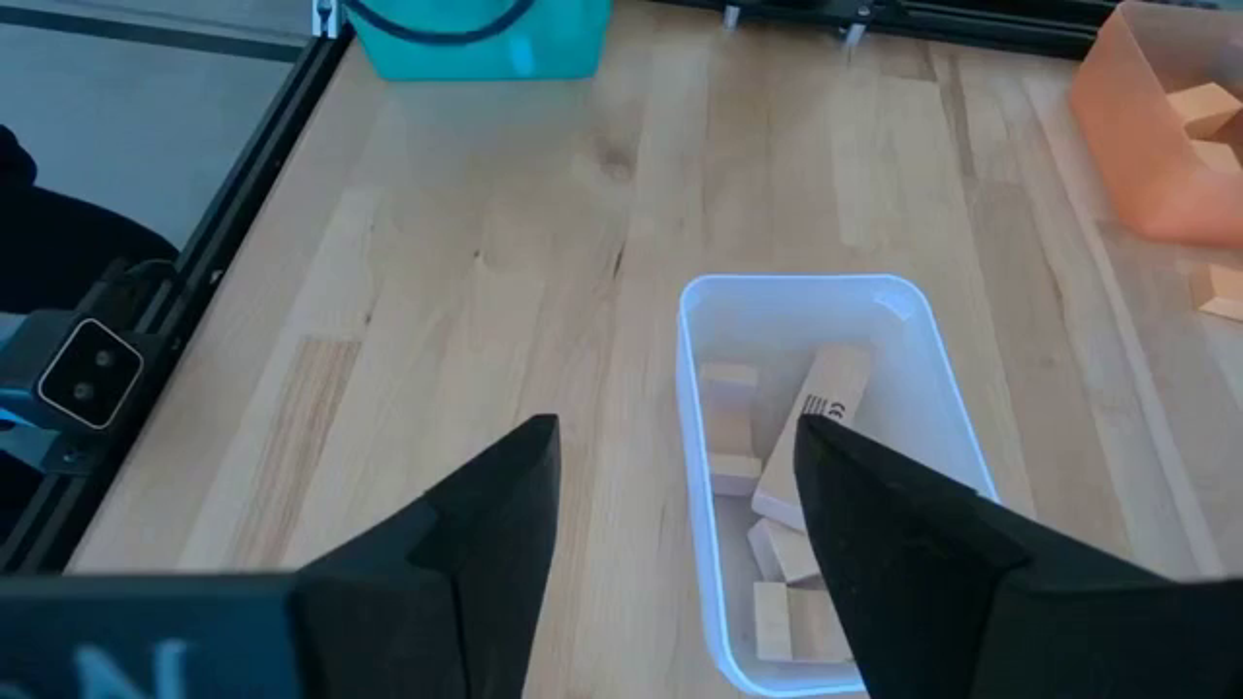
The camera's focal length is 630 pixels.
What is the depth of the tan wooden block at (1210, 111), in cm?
48.3
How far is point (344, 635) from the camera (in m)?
0.04
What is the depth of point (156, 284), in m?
0.35
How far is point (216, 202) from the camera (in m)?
0.40
